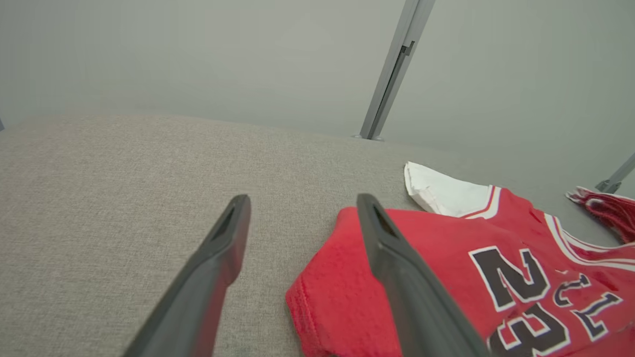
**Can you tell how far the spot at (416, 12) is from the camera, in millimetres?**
Around 610 mm

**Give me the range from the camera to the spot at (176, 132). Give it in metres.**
Around 0.372 m

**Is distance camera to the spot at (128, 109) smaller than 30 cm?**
No

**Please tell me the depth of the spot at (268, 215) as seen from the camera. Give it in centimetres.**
Around 26.6 cm

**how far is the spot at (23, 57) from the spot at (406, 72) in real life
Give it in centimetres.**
Around 89.2 cm

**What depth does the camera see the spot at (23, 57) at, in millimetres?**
Around 520 mm

